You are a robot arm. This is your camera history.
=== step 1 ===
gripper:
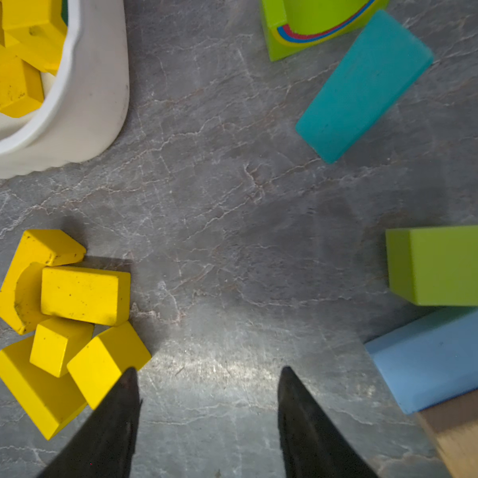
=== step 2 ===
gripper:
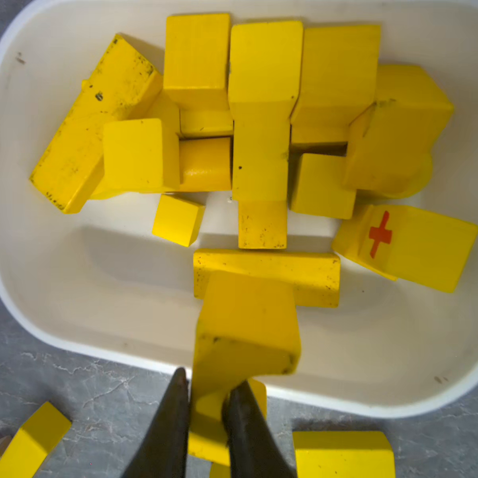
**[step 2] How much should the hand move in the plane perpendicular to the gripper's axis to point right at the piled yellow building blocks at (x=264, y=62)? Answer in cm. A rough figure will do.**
right by 2, then up by 10

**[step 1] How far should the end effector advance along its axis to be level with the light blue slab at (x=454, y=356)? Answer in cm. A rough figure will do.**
2

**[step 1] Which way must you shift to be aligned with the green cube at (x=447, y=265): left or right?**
right

